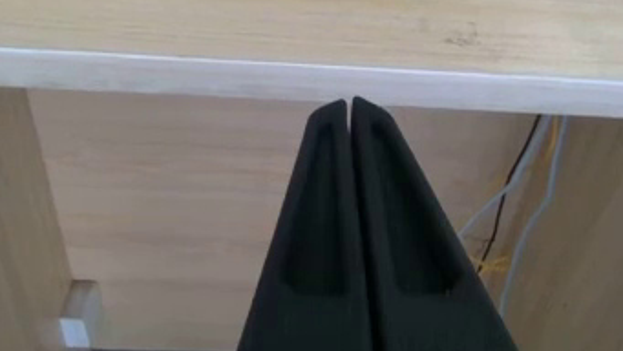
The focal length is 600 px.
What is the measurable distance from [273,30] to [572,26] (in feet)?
0.503

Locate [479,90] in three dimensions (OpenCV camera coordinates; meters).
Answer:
(0.072, -0.037, 0.260)

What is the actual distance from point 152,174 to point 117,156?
0.057 m

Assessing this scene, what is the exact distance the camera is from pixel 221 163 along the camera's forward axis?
0.868m

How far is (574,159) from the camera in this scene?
0.784 metres

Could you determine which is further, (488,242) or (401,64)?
(488,242)

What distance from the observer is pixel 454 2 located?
309 millimetres

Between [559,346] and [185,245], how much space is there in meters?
0.580

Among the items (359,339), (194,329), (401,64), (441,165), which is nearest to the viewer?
(359,339)

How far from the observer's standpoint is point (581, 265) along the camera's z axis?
2.514ft

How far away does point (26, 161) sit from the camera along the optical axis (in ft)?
2.579

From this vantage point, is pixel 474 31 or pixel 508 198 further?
pixel 508 198

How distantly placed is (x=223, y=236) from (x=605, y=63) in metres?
0.769

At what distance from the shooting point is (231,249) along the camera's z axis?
0.994 m

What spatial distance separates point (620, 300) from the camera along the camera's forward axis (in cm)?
68.7

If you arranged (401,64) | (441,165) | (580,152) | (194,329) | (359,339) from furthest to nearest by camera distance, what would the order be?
(194,329) → (441,165) → (580,152) → (401,64) → (359,339)

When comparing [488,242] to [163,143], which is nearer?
[163,143]

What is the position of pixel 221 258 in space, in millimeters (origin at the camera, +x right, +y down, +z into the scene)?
(-158, 140, 1007)

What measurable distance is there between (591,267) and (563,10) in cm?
51.8

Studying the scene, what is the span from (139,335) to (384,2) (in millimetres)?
997

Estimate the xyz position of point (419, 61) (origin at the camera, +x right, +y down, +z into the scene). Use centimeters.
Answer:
(4.6, -5.0, 25.9)

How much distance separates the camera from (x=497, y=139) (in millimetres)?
865

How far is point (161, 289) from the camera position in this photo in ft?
3.466
